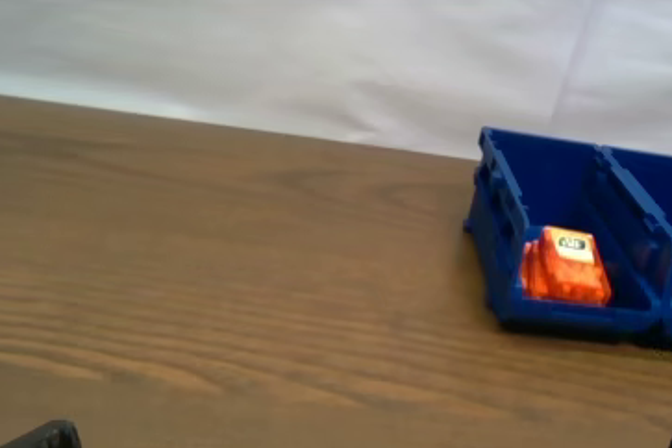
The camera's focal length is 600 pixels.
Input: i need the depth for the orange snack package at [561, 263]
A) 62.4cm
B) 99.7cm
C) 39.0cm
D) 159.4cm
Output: C
